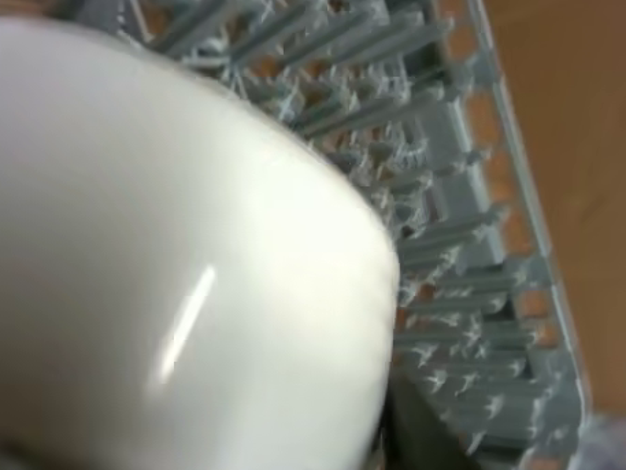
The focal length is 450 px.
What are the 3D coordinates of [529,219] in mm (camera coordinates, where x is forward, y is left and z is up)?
(376, -190, 13)

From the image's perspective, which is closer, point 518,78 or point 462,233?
point 462,233

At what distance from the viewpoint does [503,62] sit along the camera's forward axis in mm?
572

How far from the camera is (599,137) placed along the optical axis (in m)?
0.52

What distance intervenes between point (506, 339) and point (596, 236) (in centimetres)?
27.1

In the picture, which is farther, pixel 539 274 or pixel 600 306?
pixel 600 306

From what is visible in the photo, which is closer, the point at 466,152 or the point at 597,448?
the point at 466,152

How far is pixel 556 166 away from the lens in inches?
22.10

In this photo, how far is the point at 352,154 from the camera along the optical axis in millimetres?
330

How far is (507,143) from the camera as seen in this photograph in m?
0.37

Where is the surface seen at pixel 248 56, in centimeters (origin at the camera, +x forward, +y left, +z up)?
(27.2, 3.8, 10.8)

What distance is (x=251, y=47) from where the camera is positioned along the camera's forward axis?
26.7cm

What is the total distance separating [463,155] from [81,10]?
30.5cm

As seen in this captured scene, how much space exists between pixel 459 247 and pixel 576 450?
0.595ft

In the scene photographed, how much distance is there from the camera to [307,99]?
32.8cm

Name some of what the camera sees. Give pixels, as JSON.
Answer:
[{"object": "white bowl", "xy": [117, 263]}]

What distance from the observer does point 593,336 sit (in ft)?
1.92

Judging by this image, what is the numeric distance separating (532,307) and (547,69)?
0.33m
